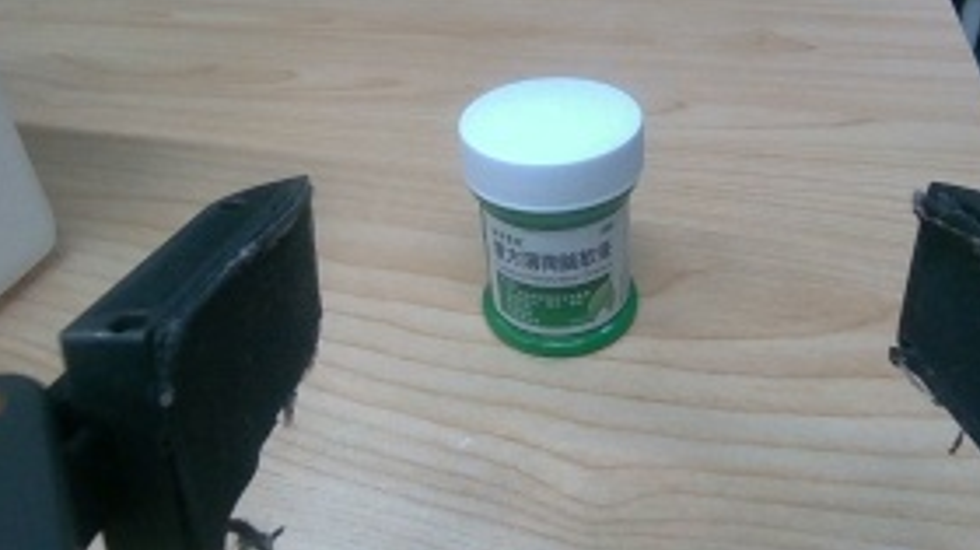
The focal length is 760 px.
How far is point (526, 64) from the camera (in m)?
0.328
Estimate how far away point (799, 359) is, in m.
0.177
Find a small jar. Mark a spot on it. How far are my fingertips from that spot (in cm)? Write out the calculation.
Where the fingertips would meet: at (594, 233), depth ≈ 11.2 cm
Small jar: at (547, 127), depth ≈ 16.5 cm
Ahead = object depth - fingertip depth = 16.5 - 11.2 = 5.3 cm
Right of the fingertips ≈ -0.6 cm
Down from the fingertips ≈ -2.0 cm
Straight-line distance = sqrt(ahead^2 + right^2 + down^2) = sqrt(5.3^2 + (-0.6)^2 + (-2.0)^2) = 5.7 cm
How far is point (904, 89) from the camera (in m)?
0.291
